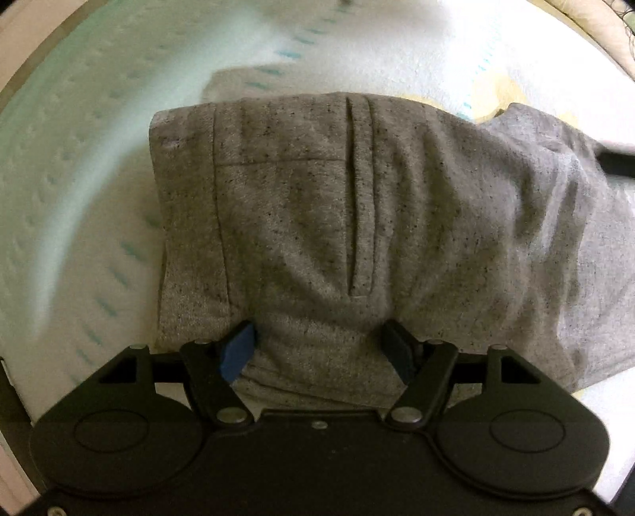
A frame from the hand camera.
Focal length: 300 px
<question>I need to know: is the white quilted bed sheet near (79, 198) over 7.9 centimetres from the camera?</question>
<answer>yes</answer>
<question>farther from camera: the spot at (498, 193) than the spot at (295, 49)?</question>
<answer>no</answer>
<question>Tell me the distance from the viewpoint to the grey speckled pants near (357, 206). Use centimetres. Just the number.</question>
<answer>13.1</answer>
